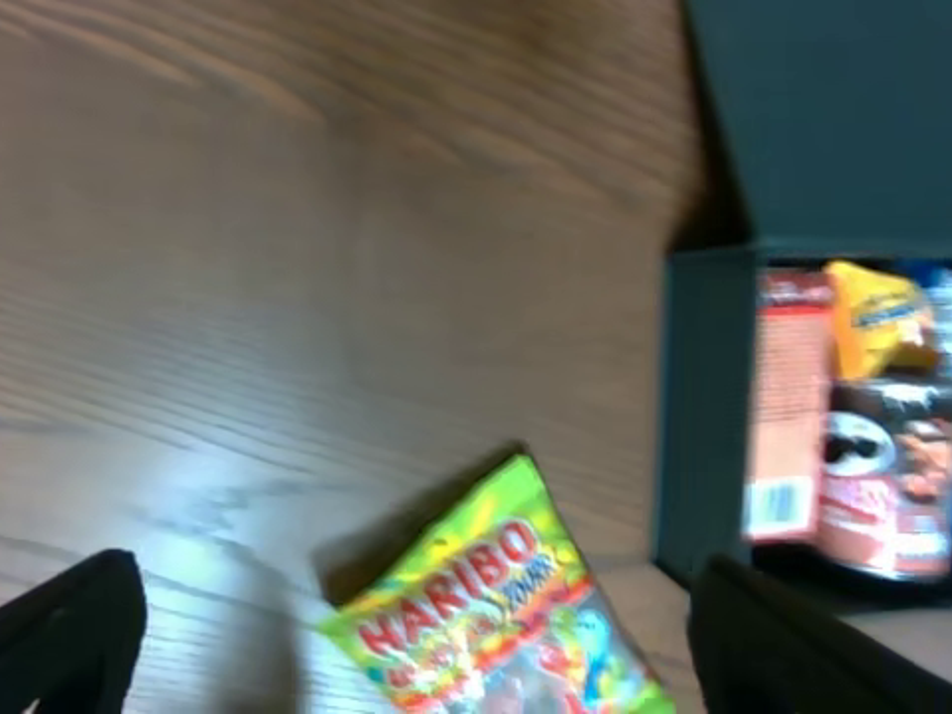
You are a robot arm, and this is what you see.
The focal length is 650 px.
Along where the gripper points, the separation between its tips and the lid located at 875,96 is 29.4 centimetres.
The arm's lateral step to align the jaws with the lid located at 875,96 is 24.6 centimetres to the right.
